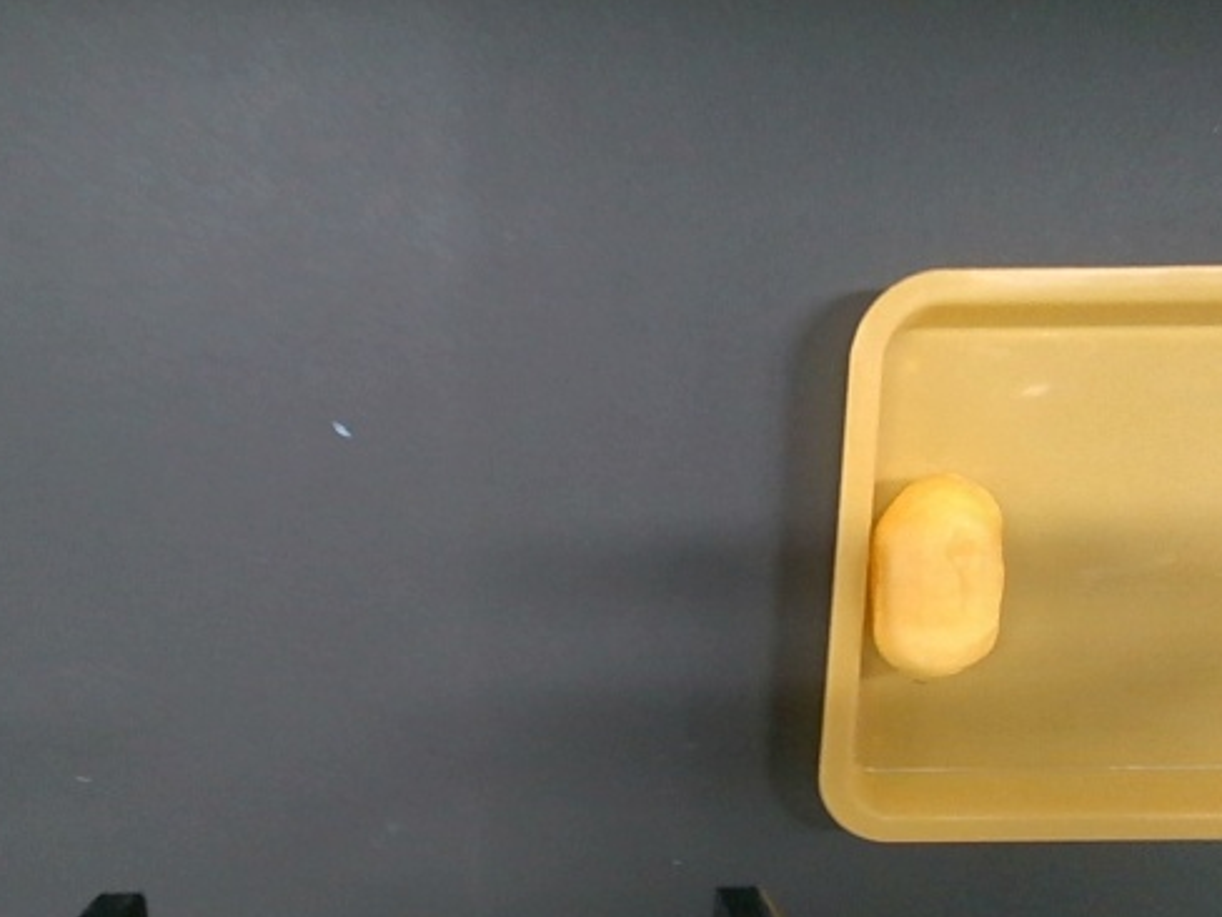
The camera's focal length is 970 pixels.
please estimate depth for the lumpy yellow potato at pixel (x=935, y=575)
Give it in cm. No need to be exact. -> 41cm
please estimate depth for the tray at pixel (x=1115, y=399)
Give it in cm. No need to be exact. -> 43cm
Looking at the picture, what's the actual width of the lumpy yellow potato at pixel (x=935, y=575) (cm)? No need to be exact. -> 5cm
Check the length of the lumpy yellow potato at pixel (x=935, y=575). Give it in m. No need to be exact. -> 0.09m
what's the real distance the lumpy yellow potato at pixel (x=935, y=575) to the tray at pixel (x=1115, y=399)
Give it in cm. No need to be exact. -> 12cm
